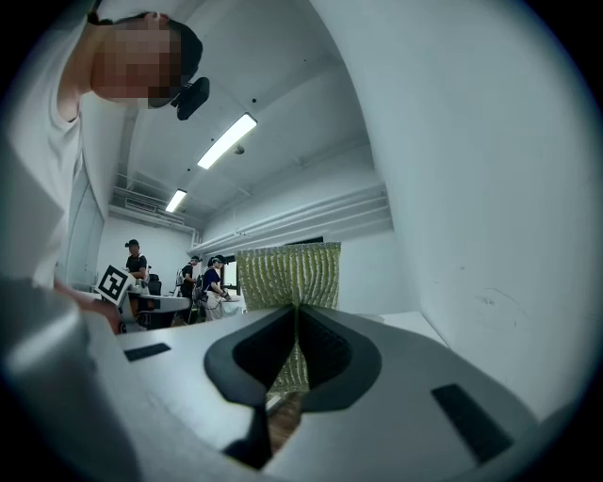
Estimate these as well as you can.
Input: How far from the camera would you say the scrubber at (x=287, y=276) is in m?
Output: 0.11 meters
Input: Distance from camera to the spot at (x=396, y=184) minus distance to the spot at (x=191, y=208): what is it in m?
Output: -2.76 meters
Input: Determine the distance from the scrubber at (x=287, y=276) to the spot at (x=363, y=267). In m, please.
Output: 2.02 meters
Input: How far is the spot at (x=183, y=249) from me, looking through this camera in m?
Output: 3.80 meters
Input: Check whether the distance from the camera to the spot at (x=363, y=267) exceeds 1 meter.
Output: yes
